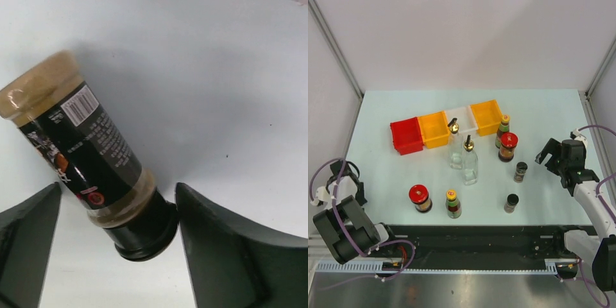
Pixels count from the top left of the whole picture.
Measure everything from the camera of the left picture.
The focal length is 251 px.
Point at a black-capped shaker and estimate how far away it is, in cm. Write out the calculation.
Location: (85, 154)
Edges: (26, 72), (153, 256)
Span in the image = √((153 − 26)² + (256 − 72)²) = 224 px
True span ≈ 10.7 cm
Distance from the camera = focal length × true span ÷ span in the image = 251 × 10.7 ÷ 224 = 12.0 cm
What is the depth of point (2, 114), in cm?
10.5
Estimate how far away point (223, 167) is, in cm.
15.9
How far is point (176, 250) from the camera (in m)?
0.185
